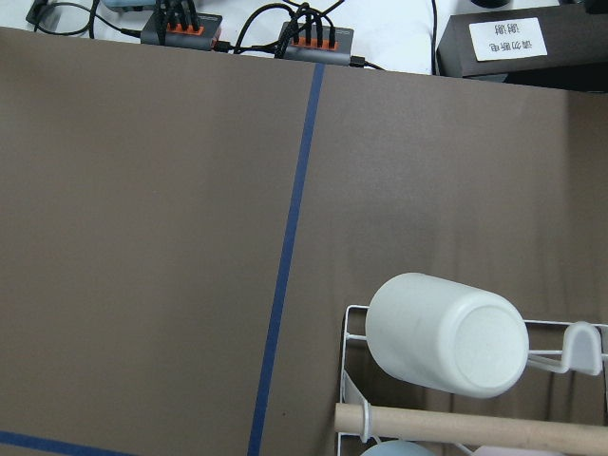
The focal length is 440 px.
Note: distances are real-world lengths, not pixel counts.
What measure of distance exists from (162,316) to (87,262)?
3.58 inches

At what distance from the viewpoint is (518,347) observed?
0.786 ft

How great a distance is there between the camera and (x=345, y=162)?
0.431m

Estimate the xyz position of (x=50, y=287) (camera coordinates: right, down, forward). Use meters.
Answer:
(-0.238, 0.057, 0.411)

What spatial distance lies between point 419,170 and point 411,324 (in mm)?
212

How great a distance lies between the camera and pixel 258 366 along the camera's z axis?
15.27 inches

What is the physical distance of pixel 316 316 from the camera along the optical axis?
1.301 feet

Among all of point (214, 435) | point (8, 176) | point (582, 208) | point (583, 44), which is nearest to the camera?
point (214, 435)

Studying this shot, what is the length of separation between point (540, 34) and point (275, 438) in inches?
19.99

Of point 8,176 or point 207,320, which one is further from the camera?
point 8,176

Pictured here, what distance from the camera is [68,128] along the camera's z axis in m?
0.450

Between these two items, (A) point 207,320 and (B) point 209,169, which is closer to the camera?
(A) point 207,320

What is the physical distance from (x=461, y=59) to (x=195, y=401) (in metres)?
0.449

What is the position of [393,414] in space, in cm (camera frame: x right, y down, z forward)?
(4.3, 9.2, 21.5)

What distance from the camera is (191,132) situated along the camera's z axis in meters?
0.444

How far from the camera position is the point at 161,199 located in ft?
1.405

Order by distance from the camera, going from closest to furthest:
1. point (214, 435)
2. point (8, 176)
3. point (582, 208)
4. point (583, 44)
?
point (214, 435), point (582, 208), point (8, 176), point (583, 44)

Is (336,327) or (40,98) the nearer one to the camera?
(336,327)

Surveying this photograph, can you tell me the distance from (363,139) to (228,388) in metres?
0.265

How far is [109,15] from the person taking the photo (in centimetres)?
59.4

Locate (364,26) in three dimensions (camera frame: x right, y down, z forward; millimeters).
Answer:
(79, -267, 584)

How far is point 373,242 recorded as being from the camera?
411mm

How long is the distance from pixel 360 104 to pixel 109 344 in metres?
0.331
